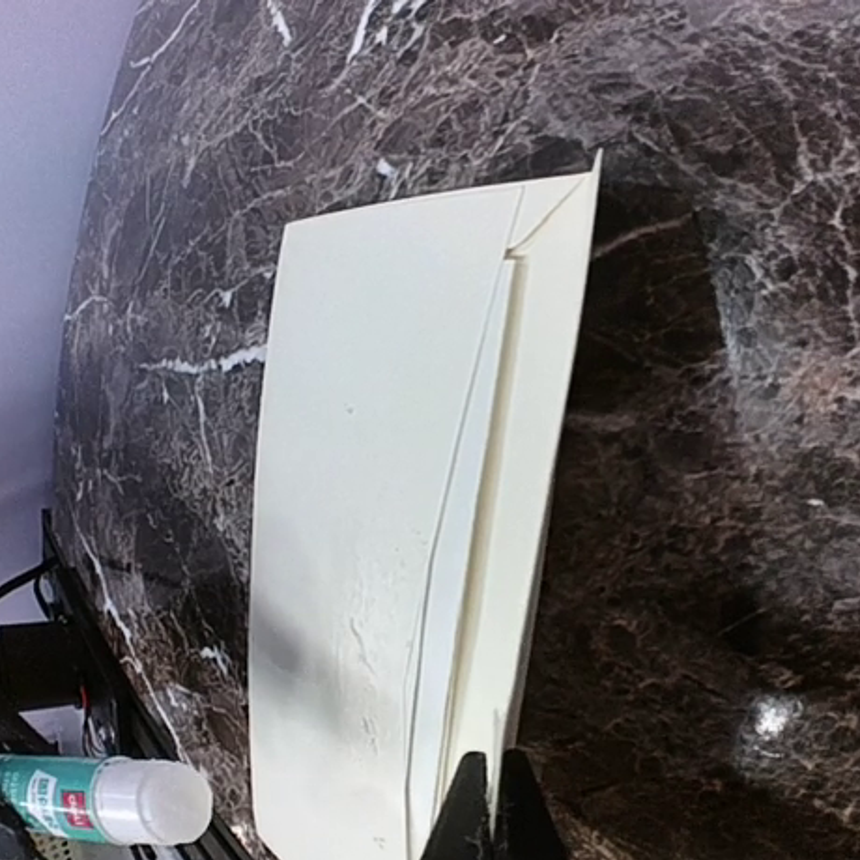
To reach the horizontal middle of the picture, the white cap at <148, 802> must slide right.
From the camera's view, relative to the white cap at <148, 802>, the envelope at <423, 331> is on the right.
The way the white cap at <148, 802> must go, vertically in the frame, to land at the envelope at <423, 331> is up.
